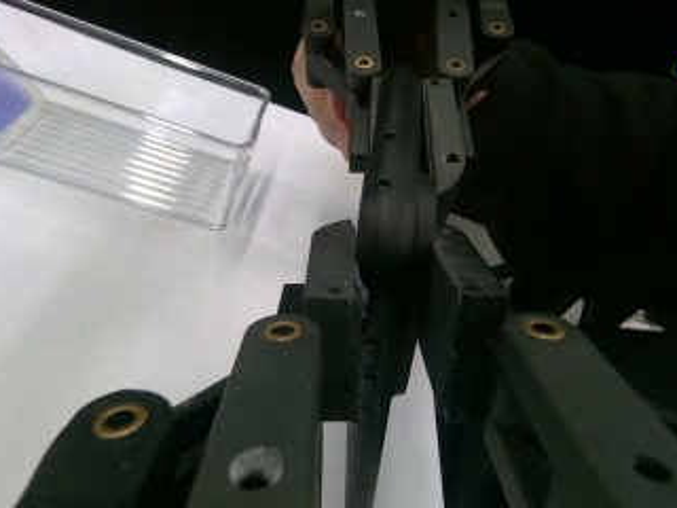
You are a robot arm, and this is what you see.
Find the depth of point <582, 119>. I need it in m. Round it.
~0.29 m
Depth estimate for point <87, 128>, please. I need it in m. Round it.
~0.36 m
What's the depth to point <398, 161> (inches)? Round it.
~4 in
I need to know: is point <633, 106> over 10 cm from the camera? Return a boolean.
true
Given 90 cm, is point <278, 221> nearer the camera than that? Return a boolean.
true
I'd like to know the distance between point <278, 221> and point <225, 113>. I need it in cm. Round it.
~15 cm
